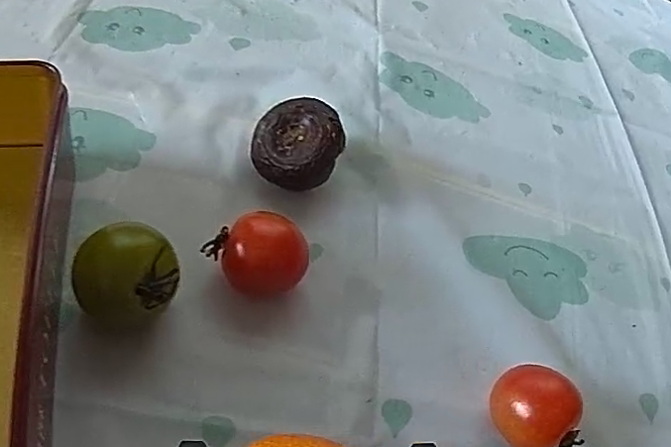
The dark purple fruit at x=299, y=143 needs to end up where the green tomato at x=126, y=279 is; how far left/right, up/down and forward/back should it go by the camera's axes?
(a) 5.4 centimetres left, 5.8 centimetres down, 5.6 centimetres back (b) 5.4 centimetres right, 5.8 centimetres down, 5.6 centimetres back (c) 5.4 centimetres left, 5.8 centimetres up, 5.6 centimetres back (d) 5.4 centimetres right, 5.8 centimetres up, 5.6 centimetres back
(a) 5.4 centimetres left, 5.8 centimetres down, 5.6 centimetres back
Horizontal position check: is the red tomato at x=265, y=254 right or left of the green tomato at x=126, y=279 in the image?
(a) left (b) right
(b) right
Is the measured width of the red tomato at x=265, y=254 above 6 centimetres?
(a) Yes (b) No
(b) No
in the photo, does the dark purple fruit at x=299, y=143 have to go down or up to get to the red tomato at x=265, y=254?
(a) up (b) down
(b) down
